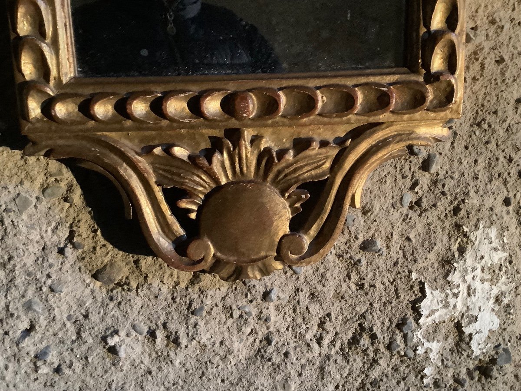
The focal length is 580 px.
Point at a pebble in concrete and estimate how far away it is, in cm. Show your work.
Pixel: (110, 273)
Edge pixels: (94, 279), (125, 266)
Apparent size = √((125 - 94)² + (279 - 266)²) = 34 px
Actual size ≈ 2.2 cm
Depth = focal length × actual size / apparent size = 580 × 2.2 / 34 = 37.5 cm
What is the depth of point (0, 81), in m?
0.36
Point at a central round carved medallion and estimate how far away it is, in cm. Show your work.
Pixel: (244, 221)
Edge pixels: (200, 225), (290, 216)
Apparent size = √((290 - 200)² + (225 - 216)²) = 90 px
Actual size ≈ 5.5 cm
Depth = focal length × actual size / apparent size = 580 × 5.5 / 90 = 35.4 cm
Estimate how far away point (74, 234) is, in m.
0.38
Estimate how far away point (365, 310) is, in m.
0.39
